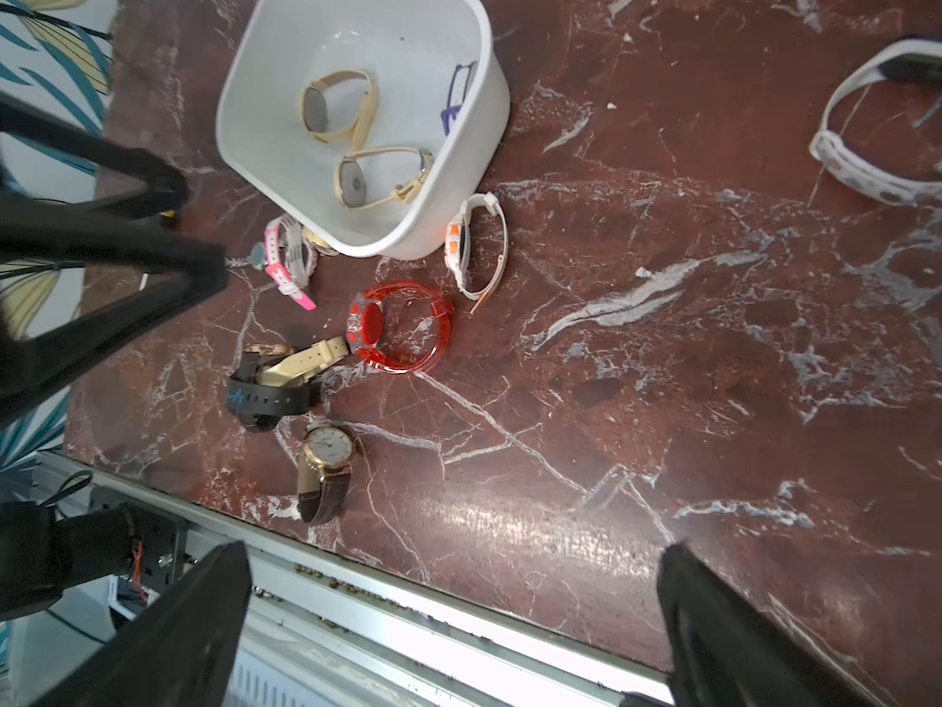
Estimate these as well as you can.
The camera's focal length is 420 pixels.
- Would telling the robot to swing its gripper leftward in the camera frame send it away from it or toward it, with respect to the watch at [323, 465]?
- toward it
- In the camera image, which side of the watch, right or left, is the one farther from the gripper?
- left
